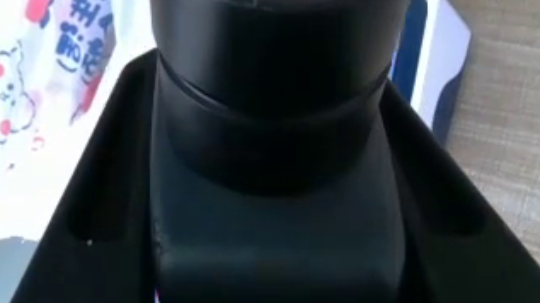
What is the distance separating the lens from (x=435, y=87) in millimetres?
277

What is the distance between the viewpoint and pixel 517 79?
30.5cm

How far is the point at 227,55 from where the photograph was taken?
2.48 inches

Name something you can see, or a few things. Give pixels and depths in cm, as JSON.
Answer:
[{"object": "smooth black cap", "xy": [278, 16], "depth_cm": 5.8}]

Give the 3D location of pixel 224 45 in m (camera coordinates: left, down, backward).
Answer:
(0.005, -0.012, -0.062)

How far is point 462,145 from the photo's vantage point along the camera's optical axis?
1.023ft

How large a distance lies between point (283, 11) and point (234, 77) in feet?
0.036

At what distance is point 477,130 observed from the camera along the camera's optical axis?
31.0 cm

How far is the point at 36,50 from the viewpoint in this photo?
38.6cm

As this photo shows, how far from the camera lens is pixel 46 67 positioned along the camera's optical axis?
15.39 inches

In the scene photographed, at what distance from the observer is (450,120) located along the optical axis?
31.4 cm

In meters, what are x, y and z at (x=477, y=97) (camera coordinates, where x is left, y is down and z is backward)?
(-0.110, -0.030, -0.312)
